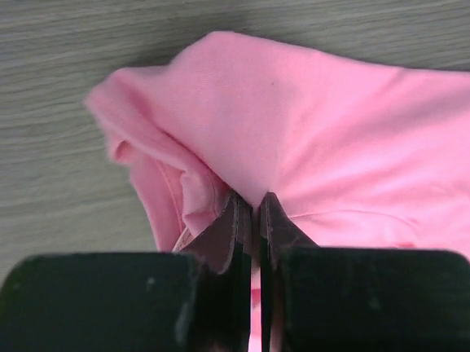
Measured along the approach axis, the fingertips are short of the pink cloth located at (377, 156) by 40 millimetres.
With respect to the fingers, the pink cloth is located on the right.
